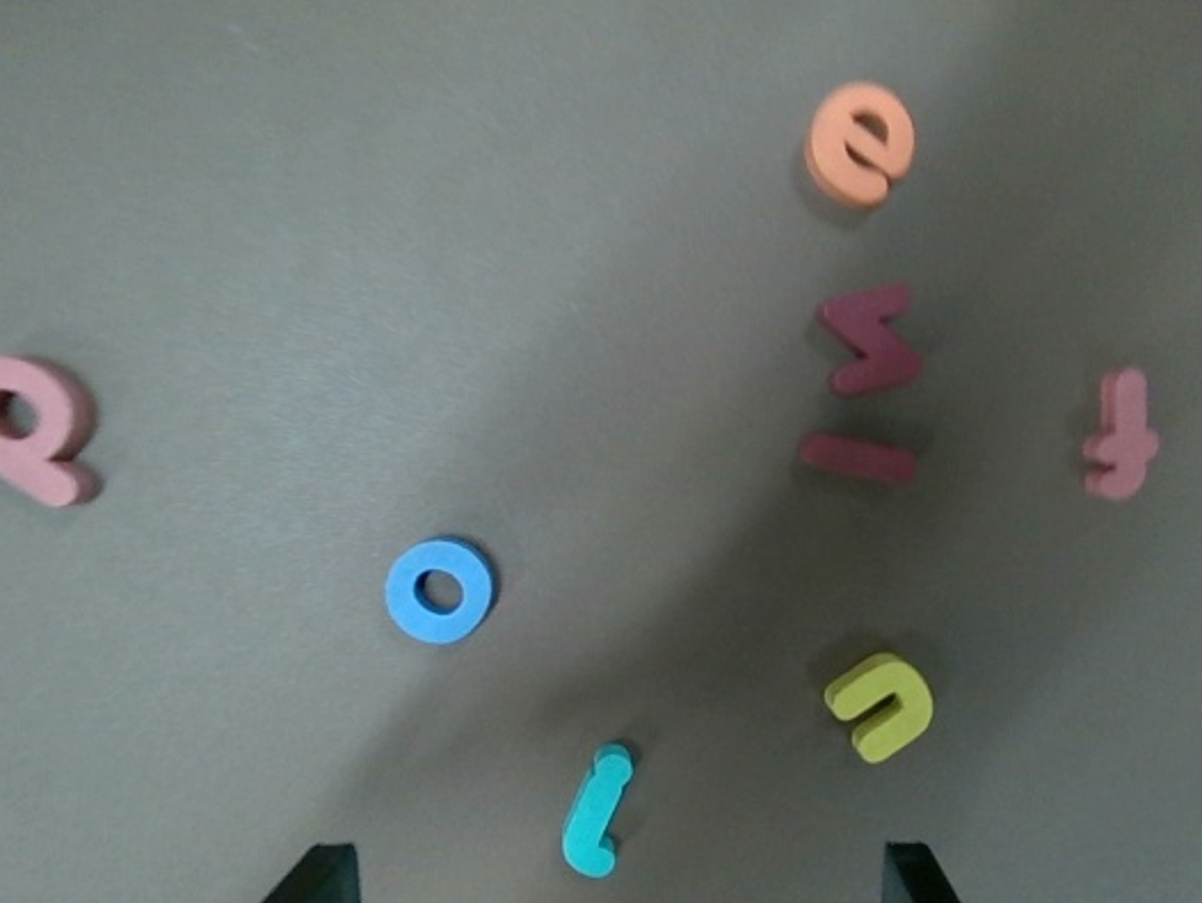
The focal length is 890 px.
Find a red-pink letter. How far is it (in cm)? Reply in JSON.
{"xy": [21, 426], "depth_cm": 19.8}
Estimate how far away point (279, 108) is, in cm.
19.8
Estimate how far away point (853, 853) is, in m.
0.241
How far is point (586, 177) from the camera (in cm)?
20.9
